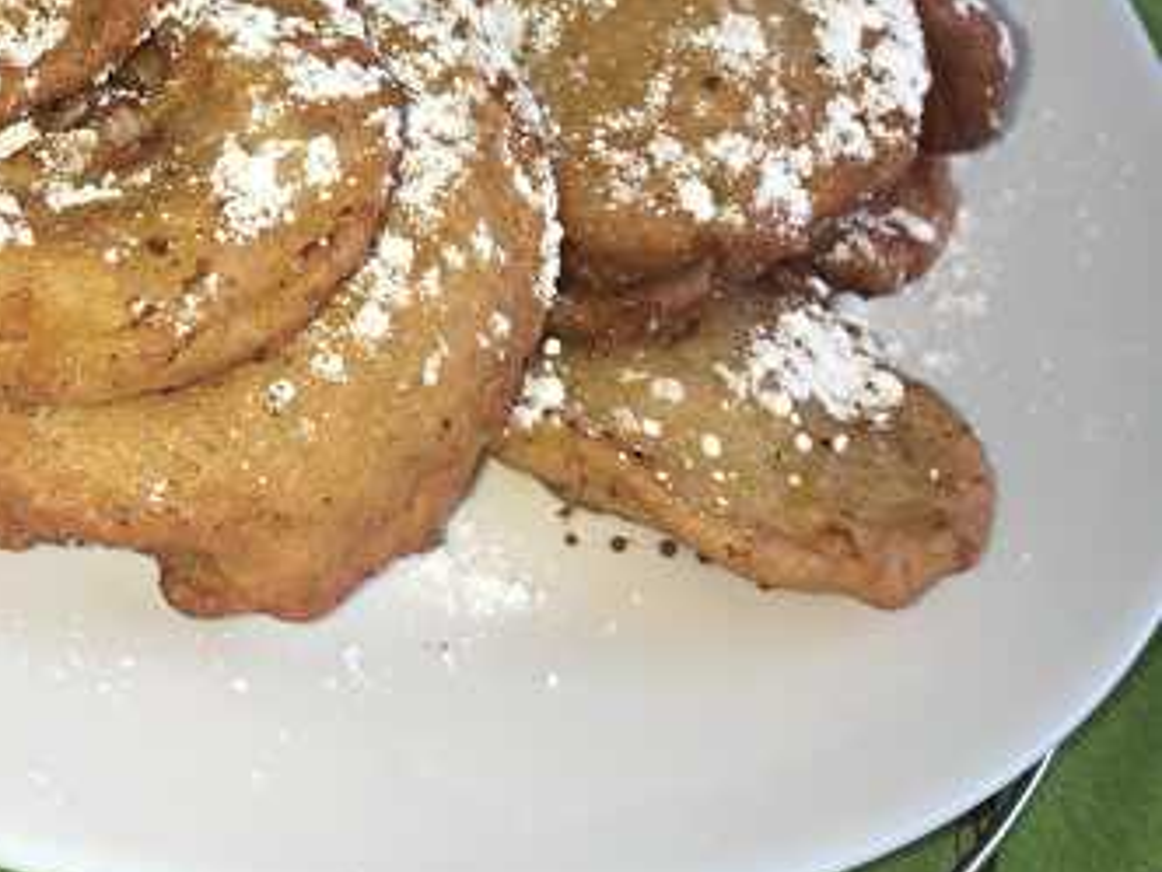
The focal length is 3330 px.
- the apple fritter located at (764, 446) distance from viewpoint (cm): 38.0
